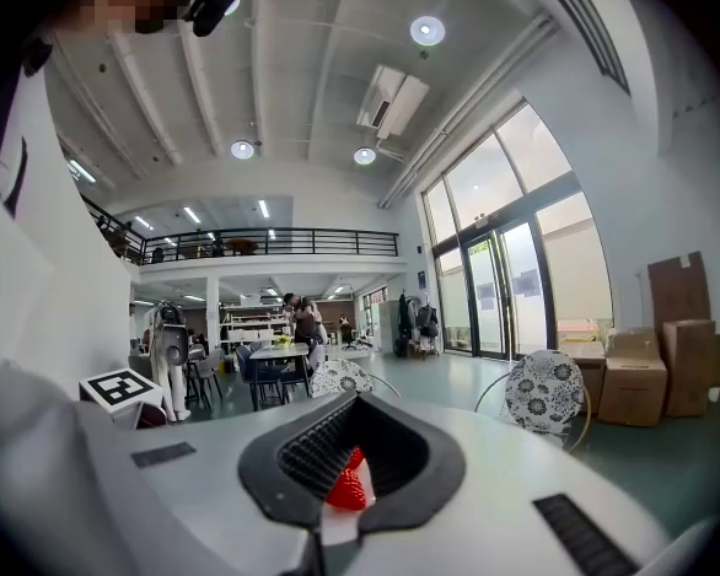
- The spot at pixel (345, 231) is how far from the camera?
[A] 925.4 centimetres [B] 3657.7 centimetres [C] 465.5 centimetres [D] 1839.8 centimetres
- [C]
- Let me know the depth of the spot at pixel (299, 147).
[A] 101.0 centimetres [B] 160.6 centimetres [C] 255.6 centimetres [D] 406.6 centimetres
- [D]
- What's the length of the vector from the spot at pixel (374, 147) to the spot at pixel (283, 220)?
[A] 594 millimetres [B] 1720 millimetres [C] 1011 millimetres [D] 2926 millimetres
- [D]
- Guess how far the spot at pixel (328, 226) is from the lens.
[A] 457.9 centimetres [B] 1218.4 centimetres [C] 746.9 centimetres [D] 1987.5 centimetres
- [A]
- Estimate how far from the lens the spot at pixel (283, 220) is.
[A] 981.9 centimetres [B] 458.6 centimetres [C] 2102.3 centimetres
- [B]
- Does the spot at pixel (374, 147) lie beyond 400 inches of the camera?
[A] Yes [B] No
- [B]
